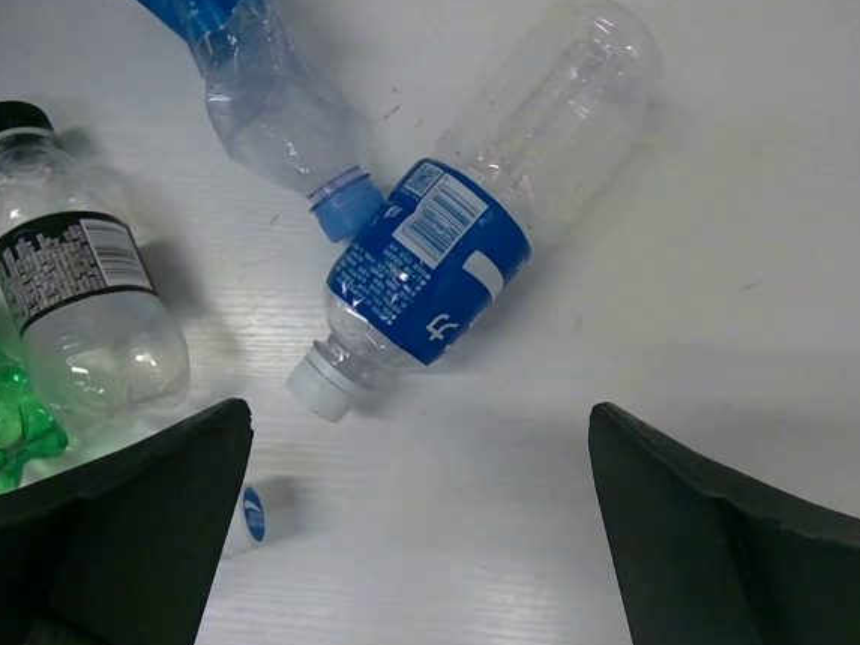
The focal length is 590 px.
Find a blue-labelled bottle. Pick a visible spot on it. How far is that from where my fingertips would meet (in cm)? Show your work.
Where the fingertips would meet: pixel (416, 415), depth ≈ 14.9 cm
Blue-labelled bottle: pixel (541, 140), depth ≈ 29.3 cm
Ahead = object depth - fingertip depth = 29.3 - 14.9 = 14.4 cm
Right of the fingertips ≈ 5.6 cm
Down from the fingertips ≈ -11.8 cm
Straight-line distance = √(ahead² + right² + down²) = √(14.4² + 5.6² + (-11.8)²) = 19.4 cm
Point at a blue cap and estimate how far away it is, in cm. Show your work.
Position in the image: (344, 212)
Edge pixels: (323, 227), (378, 191)
Size in pixels = √((378 - 323)² + (227 - 191)²) = 66 px
Physical size ≈ 3.0 cm
Distance = focal length · physical size / size in pixels = 590 · 3.0 / 66 = 26.8 cm
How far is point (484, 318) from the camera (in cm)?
29.0
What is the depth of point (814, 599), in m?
0.059
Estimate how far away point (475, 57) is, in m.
0.296
